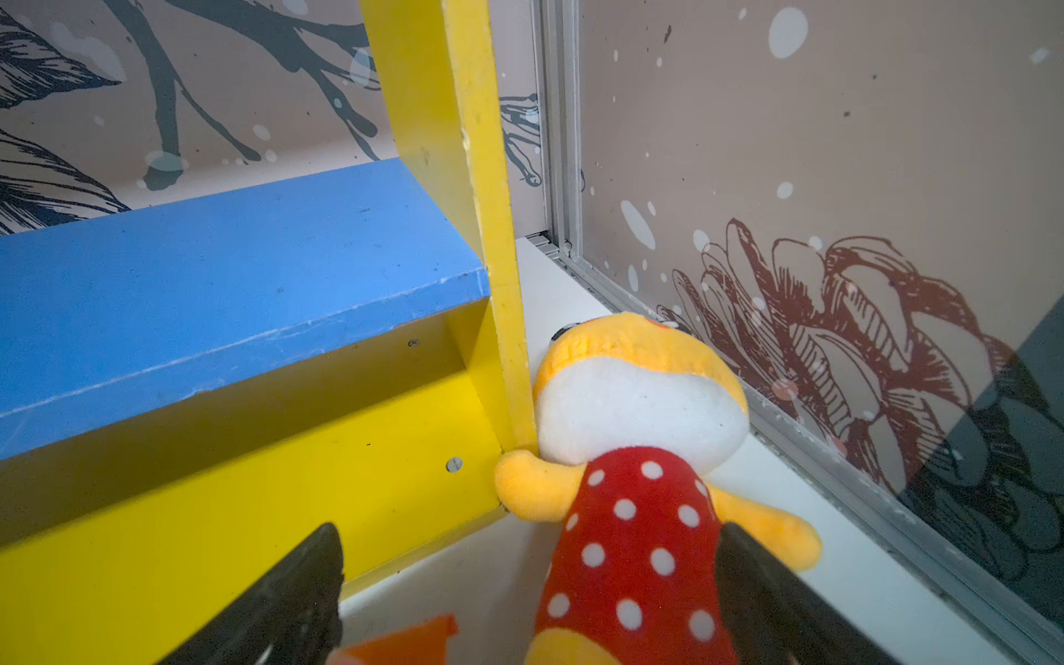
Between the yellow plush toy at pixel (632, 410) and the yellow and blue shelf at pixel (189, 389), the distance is 15.8 centimeters.
